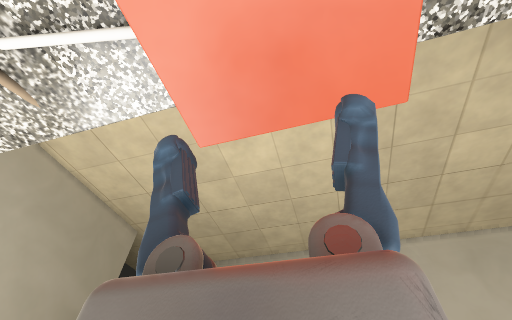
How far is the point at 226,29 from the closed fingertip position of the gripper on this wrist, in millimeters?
72

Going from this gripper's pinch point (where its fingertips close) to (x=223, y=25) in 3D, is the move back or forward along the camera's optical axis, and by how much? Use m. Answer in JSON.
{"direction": "forward", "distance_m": 0.022}

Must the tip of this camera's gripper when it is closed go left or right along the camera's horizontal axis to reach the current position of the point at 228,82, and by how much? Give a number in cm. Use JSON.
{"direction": "left", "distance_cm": 2.1}

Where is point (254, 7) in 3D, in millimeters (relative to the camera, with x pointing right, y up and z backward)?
(-1, 87, -138)

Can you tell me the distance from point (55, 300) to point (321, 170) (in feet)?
5.20

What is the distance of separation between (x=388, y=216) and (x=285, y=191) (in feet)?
4.94

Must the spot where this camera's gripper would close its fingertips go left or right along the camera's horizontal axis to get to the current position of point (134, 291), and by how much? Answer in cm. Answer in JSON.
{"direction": "left", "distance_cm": 2.8}

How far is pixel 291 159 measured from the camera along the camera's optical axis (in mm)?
1364

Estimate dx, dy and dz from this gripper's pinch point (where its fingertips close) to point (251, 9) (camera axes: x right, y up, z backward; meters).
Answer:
(-0.004, 0.073, -0.016)

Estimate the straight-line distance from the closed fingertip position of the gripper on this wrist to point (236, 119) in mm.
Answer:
71

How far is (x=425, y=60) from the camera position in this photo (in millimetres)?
984

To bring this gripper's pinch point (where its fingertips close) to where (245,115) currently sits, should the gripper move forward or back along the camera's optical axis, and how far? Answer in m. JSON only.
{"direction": "forward", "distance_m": 0.064}

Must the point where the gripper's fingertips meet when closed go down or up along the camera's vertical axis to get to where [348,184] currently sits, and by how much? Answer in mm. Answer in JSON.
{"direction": "down", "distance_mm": 22}

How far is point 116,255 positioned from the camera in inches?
65.99

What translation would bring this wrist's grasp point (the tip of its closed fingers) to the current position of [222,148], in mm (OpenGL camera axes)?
(-185, 49, -1197)

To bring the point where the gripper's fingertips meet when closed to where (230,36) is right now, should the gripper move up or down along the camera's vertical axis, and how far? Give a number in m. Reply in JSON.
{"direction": "up", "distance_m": 0.062}

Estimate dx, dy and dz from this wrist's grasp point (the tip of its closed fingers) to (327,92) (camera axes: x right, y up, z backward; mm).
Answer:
(49, 35, -50)

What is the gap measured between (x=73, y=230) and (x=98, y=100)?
1.47 metres

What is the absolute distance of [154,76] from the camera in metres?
0.30

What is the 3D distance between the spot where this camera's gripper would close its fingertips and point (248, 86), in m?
0.06
